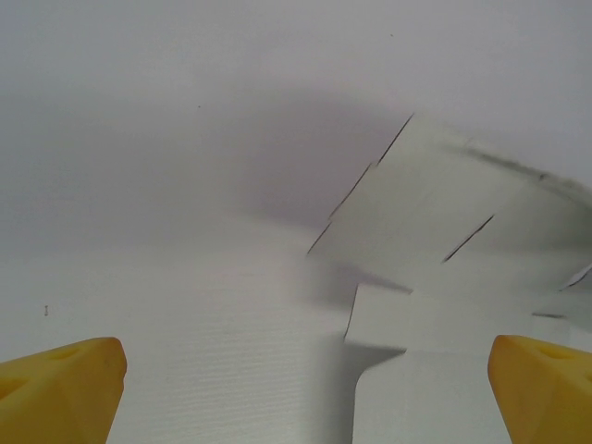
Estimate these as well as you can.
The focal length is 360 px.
Query: The point at [382, 71] and the point at [162, 364]: distance, in centimeters?
Result: The distance of the point at [382, 71] from the point at [162, 364] is about 30.1 centimetres.
Query: Camera-wise, the point at [524, 343] or the point at [243, 353], which is closer?
Result: Looking at the point at [524, 343] and the point at [243, 353], the camera sits closer to the point at [524, 343].
Query: What's the distance to the point at [382, 71] from the camera position, in centimeters?
Result: The camera is separated from the point at [382, 71] by 33.4 centimetres.
Query: Need the farther of the point at [382, 42] and the point at [80, 413] from the camera.
Result: Of the point at [382, 42] and the point at [80, 413], the one farther from the camera is the point at [382, 42].
Query: Measure how far the point at [243, 353] and the point at [382, 42] are from each other. (Unit: centimeters)
Result: The distance separating the point at [243, 353] and the point at [382, 42] is roughly 30.3 centimetres.
Query: Depth difference? the point at [352, 321] vs. the point at [162, 364]. (Unit: centimeters)
Result: From the viewpoint, the point at [352, 321] is farther than the point at [162, 364] by approximately 4.7 centimetres.
